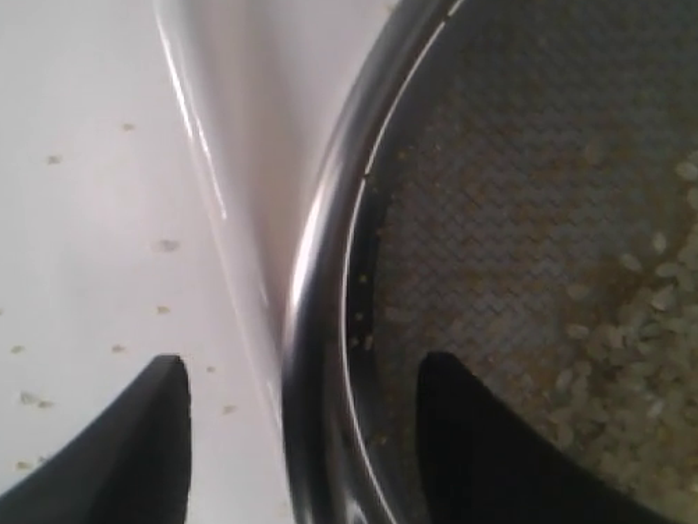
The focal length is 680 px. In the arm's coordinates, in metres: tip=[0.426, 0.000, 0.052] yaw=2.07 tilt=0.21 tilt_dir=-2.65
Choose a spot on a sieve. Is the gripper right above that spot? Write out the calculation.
Sieve: at (329, 279)
Where the gripper would land: (300, 371)
Error right in the picture ≈ 0.006 m
Error up in the picture ≈ 0.019 m
Picture right, in the arm's axes = (cos(yaw), sin(yaw)) = (cos(2.07), sin(2.07)) = (-0.479, 0.878)
Picture up, in the arm's axes = (-sin(yaw), cos(yaw)) = (-0.878, -0.479)
Move = error right · picture right + error up · picture up = 0.006 · (-0.479, 0.878) + 0.019 · (-0.878, -0.479) = (-0.020, -0.004) m
Goal = tip + move = (0.426, 0.000) + (-0.020, -0.004) = (0.406, -0.004) m
Distance to move = √((-0.020)² + (-0.004)²) = 0.02040 m
Lined up (within 0.02 m)? 0.02040 ≥ 0.02, so no
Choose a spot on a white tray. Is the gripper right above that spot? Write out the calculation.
White tray: at (218, 71)
Where the gripper would land: (300, 371)
Error right in the picture ≈ -0.018 m
Error up in the picture ≈ 0.060 m
Picture right, in the arm's axes = (cos(yaw), sin(yaw)) = (cos(2.07), sin(2.07)) = (-0.479, 0.878)
Picture up, in the arm's axes = (-sin(yaw), cos(yaw)) = (-0.878, -0.479)
Move = error right · picture right + error up · picture up = -0.018 · (-0.479, 0.878) + 0.060 · (-0.878, -0.479) = (-0.044, -0.045) m
Goal = tip + move = (0.426, 0.000) + (-0.044, -0.045) = (0.382, -0.045) m
Distance to move = √((-0.044)² + (-0.045)²) = 0.063 m
Lined up (within 0.02 m)? 0.063 ≥ 0.02, so no
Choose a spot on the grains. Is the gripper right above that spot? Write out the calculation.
Grains: at (677, 337)
Where the gripper would land: (300, 371)
Error right in the picture ≈ 0.075 m
Error up in the picture ≈ 0.006 m
Picture right, in the arm's axes = (cos(yaw), sin(yaw)) = (cos(2.07), sin(2.07)) = (-0.479, 0.878)
Picture up, in the arm's axes = (-sin(yaw), cos(yaw)) = (-0.878, -0.479)
Move = error right · picture right + error up · picture up = 0.075 · (-0.479, 0.878) + 0.006 · (-0.878, -0.479) = (-0.041, 0.063) m
Goal = tip + move = (0.426, 0.000) + (-0.041, 0.063) = (0.385, 0.063) m
Distance to move = √((-0.041)² + 0.063²) = 0.075 m
Lined up (within 0.02 m)? 0.075 ≥ 0.02, so no
